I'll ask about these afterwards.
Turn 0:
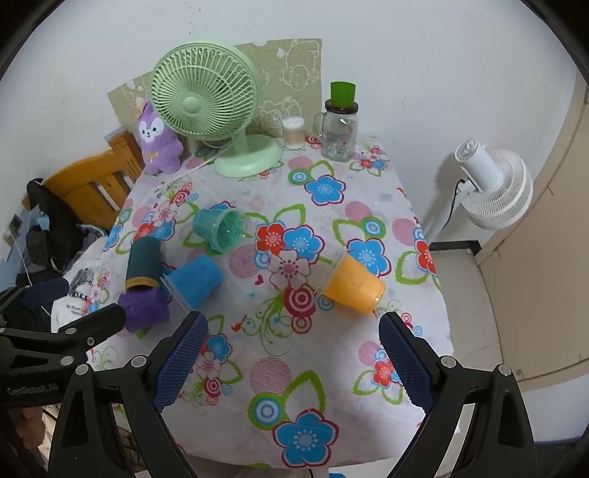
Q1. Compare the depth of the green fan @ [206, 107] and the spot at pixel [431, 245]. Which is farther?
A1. The spot at pixel [431, 245]

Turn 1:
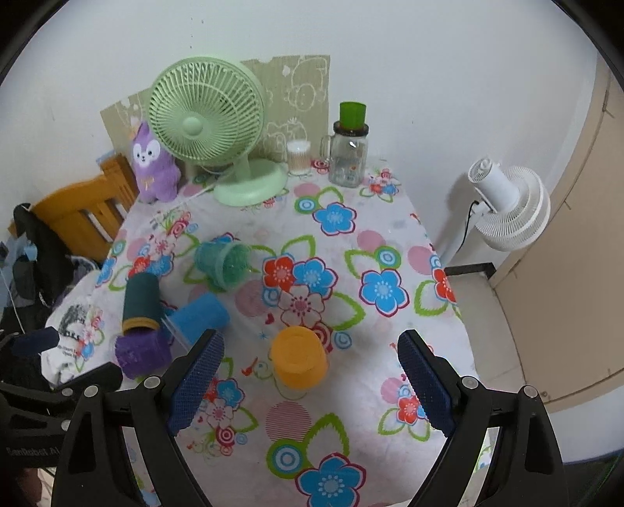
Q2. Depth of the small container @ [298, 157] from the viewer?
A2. 50.9 cm

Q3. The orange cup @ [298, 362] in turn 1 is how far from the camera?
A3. 22.9 cm

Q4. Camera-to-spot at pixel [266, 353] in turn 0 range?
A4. 29.5 cm

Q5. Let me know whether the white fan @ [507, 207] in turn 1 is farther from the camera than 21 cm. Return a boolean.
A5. True

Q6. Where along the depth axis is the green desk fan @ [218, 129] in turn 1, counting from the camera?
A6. 30.5 cm

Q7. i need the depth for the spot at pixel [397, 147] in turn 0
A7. 61.3 cm

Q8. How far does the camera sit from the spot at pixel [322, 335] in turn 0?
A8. 30.4 cm

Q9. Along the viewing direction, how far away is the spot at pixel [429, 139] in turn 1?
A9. 55.6 cm

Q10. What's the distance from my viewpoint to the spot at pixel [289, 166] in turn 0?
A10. 50.5 cm

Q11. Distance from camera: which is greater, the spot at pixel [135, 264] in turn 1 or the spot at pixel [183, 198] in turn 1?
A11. The spot at pixel [183, 198] in turn 1

